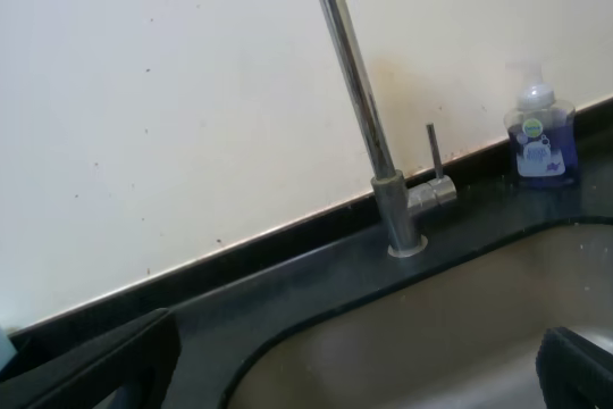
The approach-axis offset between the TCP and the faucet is 0.304 meters.
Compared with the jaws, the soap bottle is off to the right.
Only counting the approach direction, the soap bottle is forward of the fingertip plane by 0.385 meters.
